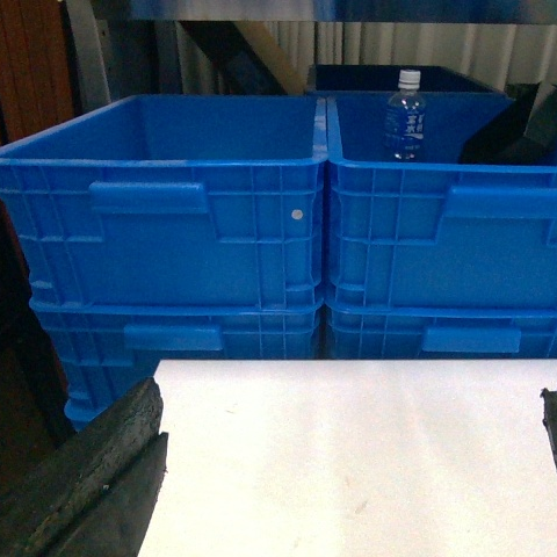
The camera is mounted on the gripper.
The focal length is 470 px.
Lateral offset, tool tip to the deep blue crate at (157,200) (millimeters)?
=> Measured left/right from the fingertips, the deep blue crate at (157,200) sits 147mm to the left.
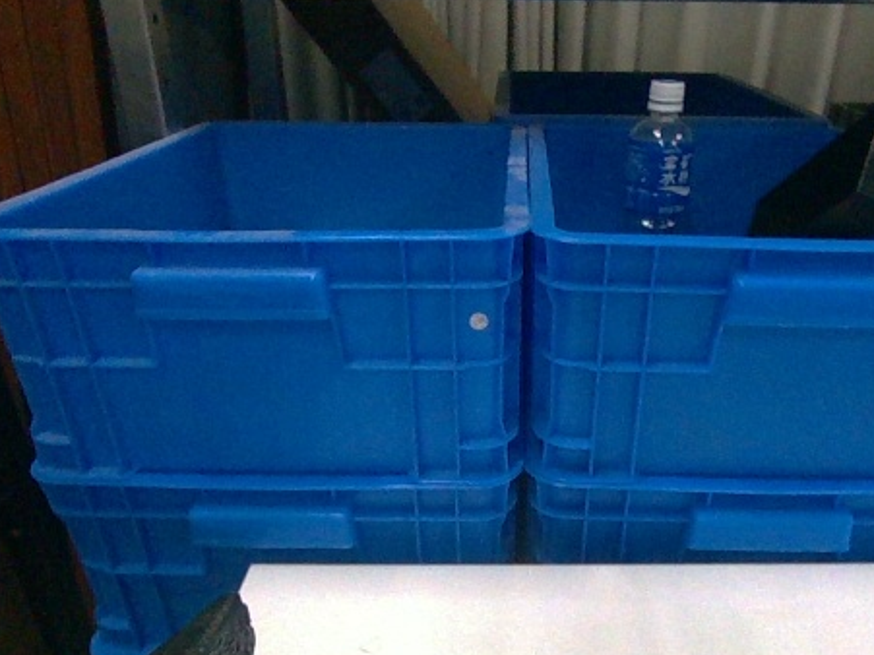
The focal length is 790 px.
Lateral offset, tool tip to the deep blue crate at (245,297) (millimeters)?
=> Measured left/right from the fingertips, the deep blue crate at (245,297) sits 147mm to the left.
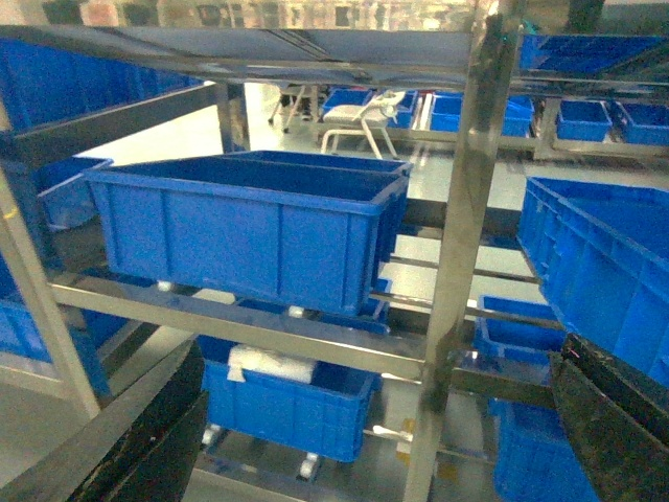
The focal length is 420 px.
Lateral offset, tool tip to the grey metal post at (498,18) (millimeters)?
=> Measured left/right from the fingertips, the grey metal post at (498,18) sits 120mm to the right.
